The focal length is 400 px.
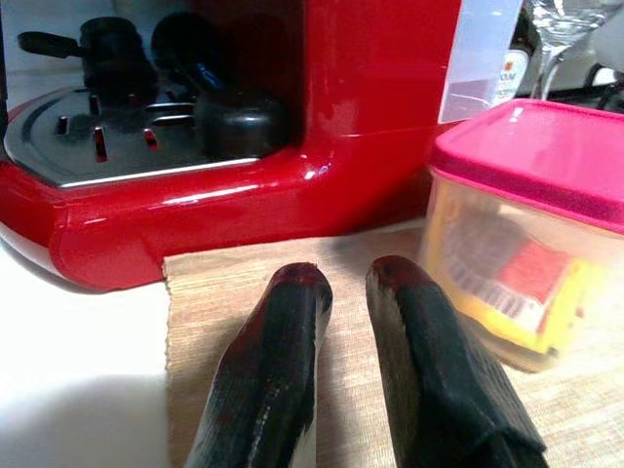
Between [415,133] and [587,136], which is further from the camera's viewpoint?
[415,133]

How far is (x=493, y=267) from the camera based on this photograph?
0.445 feet

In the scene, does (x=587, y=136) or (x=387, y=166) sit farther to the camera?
(x=387, y=166)

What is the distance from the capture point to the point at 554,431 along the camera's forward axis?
11.7cm

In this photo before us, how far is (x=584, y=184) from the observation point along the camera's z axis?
0.11 meters

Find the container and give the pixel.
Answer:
(526,234)

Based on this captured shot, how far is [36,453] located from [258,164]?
0.13 m

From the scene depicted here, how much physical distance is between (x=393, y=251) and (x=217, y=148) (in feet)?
0.32

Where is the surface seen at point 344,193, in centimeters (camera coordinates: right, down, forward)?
(1.3, -2.1, 18.8)

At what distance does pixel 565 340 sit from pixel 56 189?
0.20m

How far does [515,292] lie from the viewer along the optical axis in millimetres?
134

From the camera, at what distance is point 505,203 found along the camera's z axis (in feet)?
0.40

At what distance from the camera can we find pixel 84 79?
287 millimetres

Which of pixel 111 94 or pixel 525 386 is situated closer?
pixel 525 386

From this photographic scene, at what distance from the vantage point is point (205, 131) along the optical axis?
18.5 cm

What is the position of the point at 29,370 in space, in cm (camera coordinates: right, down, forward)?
(-10.1, 4.6, 13.7)

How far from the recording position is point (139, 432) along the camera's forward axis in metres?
0.12

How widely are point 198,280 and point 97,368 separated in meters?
0.05
